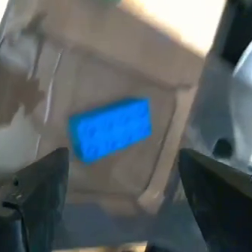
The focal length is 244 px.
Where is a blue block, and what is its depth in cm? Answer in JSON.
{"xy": [109, 129], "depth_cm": 20.0}
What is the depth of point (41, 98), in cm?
18.4
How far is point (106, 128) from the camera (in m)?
0.20
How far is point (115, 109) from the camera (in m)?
0.20
